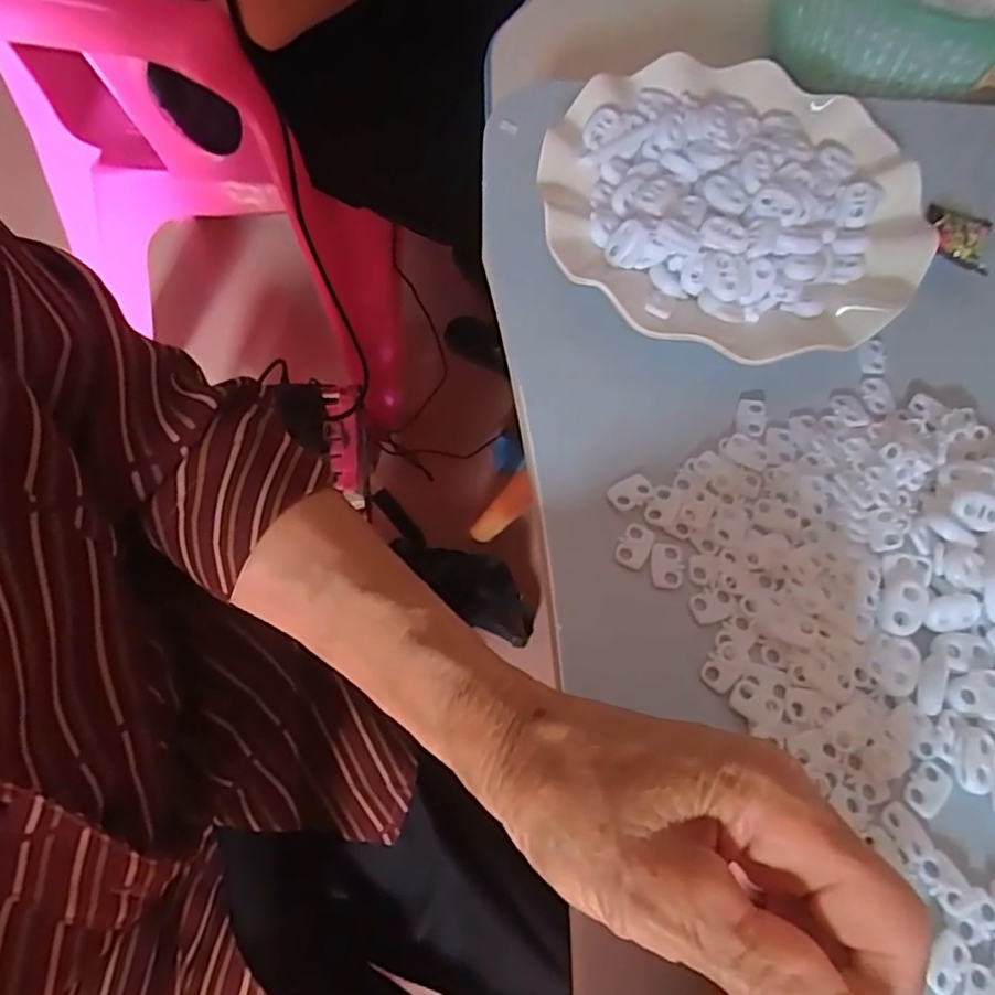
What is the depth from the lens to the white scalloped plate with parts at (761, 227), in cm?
32.6
